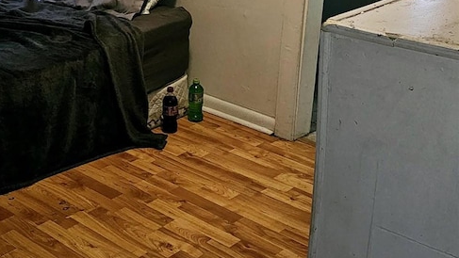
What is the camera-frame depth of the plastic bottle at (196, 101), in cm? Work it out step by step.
Opposite edges: (196, 79), (194, 122)
Physical size parallel to the image plane ~ 22.4 cm
Apparent size = sqrt((196 - 194)**2 + (122 - 79)**2) = 43 px
Focal length ~ 710 px
Depth = focal length * physical size / apparent size = 710 * 22.4 / 43 = 369.9 cm
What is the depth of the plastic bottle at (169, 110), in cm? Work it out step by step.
Opposite edges: (170, 86), (169, 134)
Physical size parallel to the image plane ~ 24.2 cm
Apparent size = sqrt((170 - 169)**2 + (134 - 86)**2) = 48 px
Depth = focal length * physical size / apparent size = 710 * 24.2 / 48 = 358.0 cm
